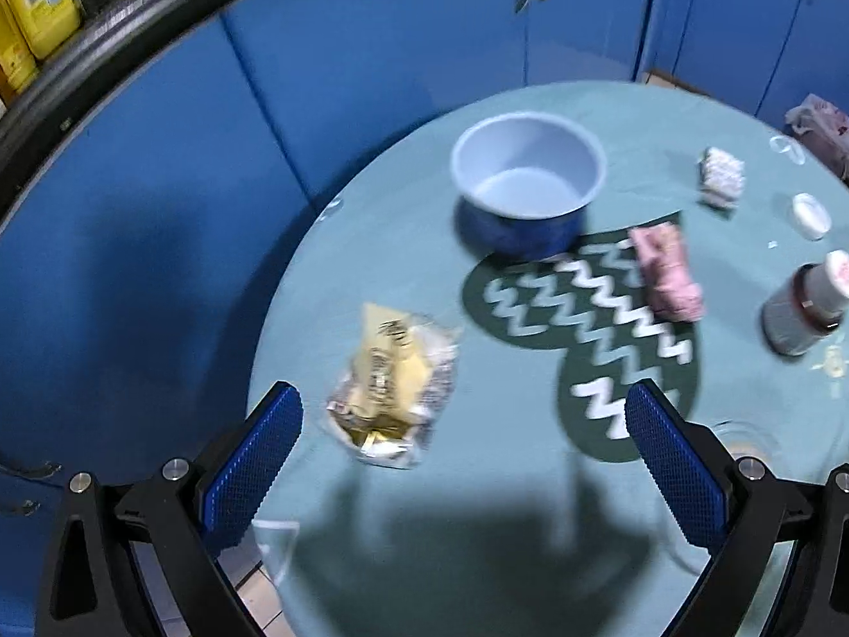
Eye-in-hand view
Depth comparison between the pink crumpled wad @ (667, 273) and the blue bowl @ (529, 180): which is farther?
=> The blue bowl.
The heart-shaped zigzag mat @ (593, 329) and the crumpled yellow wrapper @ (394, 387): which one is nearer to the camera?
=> The crumpled yellow wrapper.
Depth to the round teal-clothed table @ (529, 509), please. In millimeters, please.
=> Roughly 165mm.
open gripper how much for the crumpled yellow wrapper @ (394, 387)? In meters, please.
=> Roughly 0.050m.
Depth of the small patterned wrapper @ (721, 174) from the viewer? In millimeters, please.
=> Roughly 239mm.
